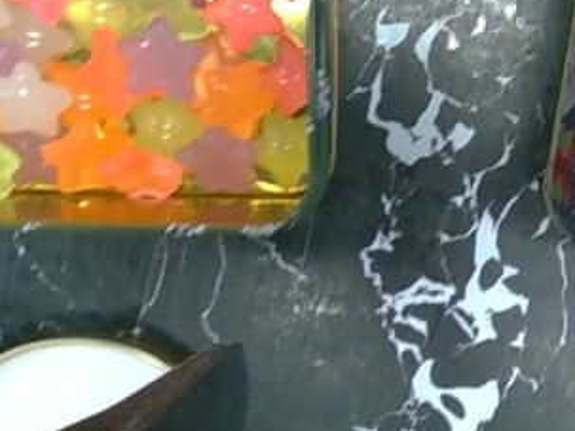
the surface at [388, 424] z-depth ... 9.8 in.
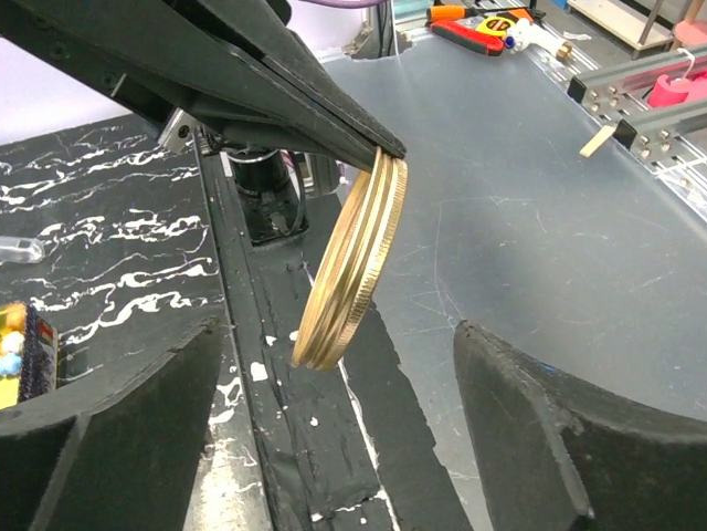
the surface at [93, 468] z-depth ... 2.8 in.
